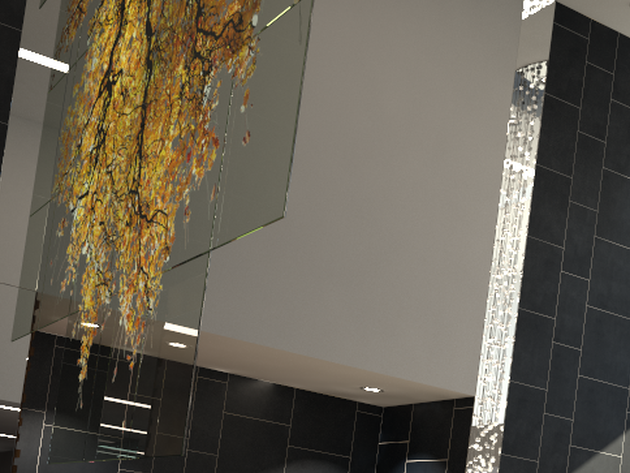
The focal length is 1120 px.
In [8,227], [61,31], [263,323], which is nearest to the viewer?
[61,31]

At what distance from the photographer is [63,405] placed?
4.16m

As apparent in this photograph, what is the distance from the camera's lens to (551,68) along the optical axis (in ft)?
29.8

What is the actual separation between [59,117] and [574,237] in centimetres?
491

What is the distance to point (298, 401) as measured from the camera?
8.94 meters

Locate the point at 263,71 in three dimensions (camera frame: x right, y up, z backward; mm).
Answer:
(-129, 412, -3122)

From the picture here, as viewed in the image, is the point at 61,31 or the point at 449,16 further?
the point at 449,16

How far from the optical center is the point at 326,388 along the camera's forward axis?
881 cm

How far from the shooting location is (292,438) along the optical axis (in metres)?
8.85

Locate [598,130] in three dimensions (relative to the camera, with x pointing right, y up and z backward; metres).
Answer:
(2.24, 0.82, -9.20)

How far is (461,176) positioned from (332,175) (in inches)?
42.6

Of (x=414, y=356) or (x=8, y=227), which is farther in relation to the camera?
(x=414, y=356)

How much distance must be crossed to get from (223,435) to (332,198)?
80.3 inches

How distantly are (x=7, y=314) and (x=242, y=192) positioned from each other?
159 inches

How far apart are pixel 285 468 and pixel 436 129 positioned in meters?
2.80

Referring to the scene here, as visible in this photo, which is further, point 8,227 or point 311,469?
point 311,469

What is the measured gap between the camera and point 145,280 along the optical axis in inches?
143

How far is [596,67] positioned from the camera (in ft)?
30.5

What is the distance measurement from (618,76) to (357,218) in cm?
281

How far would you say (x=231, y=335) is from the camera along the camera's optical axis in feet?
24.2

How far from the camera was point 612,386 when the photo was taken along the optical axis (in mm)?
8841

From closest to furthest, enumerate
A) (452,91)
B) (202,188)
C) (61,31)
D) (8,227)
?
1. (202,188)
2. (61,31)
3. (8,227)
4. (452,91)

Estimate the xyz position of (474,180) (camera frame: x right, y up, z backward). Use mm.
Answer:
(1175, 398, -8527)
